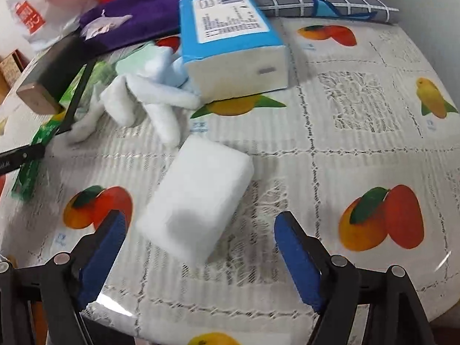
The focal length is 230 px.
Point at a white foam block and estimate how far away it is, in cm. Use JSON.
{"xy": [186, 215], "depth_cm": 14.0}
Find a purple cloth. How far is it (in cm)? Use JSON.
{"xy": [153, 7], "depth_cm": 39.9}
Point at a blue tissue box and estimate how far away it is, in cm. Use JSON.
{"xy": [233, 54], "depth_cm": 17.2}
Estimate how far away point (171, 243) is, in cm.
13.5
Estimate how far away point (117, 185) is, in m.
0.197
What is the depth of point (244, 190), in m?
0.152
